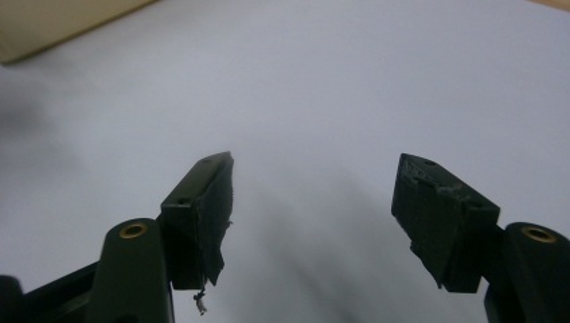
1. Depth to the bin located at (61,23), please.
about 27.3 cm
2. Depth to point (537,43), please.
about 25.0 cm
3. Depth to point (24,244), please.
about 16.8 cm
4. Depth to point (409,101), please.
about 21.8 cm
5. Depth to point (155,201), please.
about 18.0 cm
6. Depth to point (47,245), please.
about 16.7 cm
